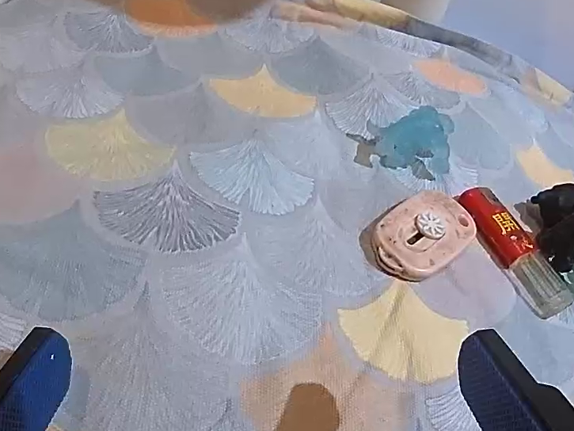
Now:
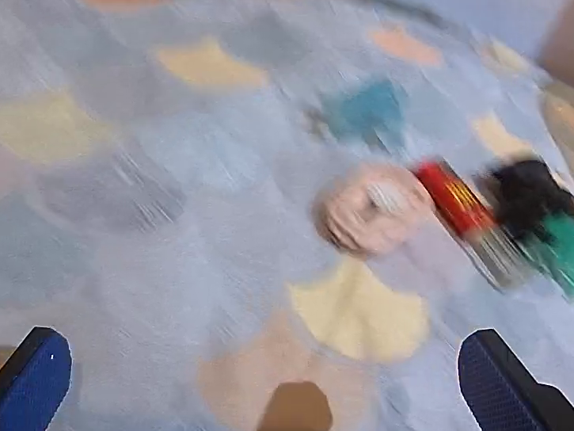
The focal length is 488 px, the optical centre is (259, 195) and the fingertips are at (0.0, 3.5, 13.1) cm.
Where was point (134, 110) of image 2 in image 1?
[187, 134]
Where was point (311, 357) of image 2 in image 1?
[356, 377]
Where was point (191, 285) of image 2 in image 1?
[240, 303]
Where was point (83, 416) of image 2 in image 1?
[129, 424]
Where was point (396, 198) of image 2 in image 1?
[441, 224]
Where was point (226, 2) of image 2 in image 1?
[275, 31]
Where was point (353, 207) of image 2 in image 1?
[399, 233]
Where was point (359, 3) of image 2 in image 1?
[404, 33]
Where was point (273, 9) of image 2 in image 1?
[321, 39]
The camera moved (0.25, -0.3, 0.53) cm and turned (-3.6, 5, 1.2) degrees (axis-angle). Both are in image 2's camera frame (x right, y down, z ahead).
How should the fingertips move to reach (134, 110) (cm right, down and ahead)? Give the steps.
In image 1: (187, 134)
Lens distortion: small
With the camera's turn undone = (187, 134) rotated by (3.6, -5, -1.2) degrees = (140, 103)
Disparity in y = 103 - 110 = -7 px, too small to triangulate
Depth: about 20.9 cm
Right of the camera: about -5.6 cm
Down from the camera: about -3.7 cm
Offset = (right, down, depth) - fingertips = (-5.6, -3.7, 20.9) - (0.0, 3.5, 13.1) = (-5.6, -7.2, 7.8) cm
Between the fingers? no
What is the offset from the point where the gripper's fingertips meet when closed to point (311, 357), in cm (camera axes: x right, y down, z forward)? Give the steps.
In image 1: (356, 377)
Lens distortion: too large to triangulate
Depth: about 15.3 cm
Right of the camera: about 1.7 cm
Down from the camera: about 5.3 cm
Offset = (right, down, depth) - fingertips = (1.7, 5.3, 15.3) - (0.0, 3.5, 13.1) = (1.7, 1.8, 2.2) cm
Between the fingers? no
